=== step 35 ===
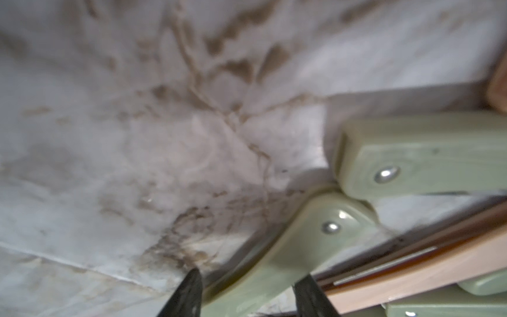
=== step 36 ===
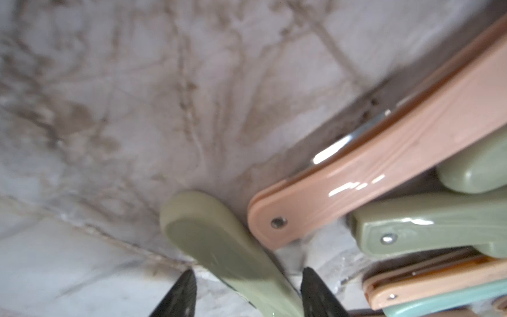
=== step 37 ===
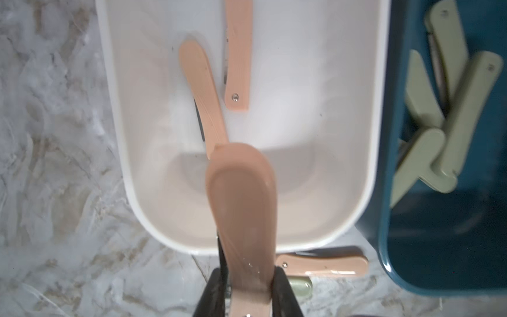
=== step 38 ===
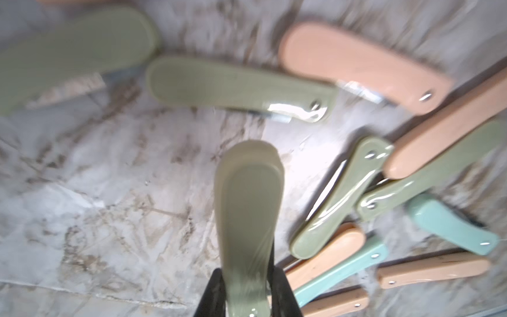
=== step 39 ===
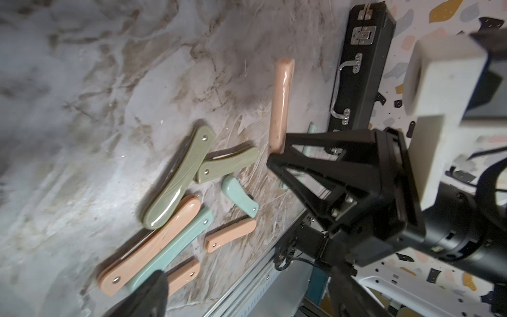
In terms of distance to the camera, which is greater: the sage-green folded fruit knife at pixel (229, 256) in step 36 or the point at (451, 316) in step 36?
The point at (451, 316) in step 36
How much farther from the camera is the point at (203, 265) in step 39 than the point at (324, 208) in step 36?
7.2 inches
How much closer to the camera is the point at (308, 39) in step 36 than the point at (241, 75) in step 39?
6.5 inches
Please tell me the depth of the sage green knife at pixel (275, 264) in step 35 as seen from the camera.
2.9 inches
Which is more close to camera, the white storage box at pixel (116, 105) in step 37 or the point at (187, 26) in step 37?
The white storage box at pixel (116, 105) in step 37
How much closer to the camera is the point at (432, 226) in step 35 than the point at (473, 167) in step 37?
4.8 inches
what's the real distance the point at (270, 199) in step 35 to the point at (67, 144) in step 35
2.4 inches
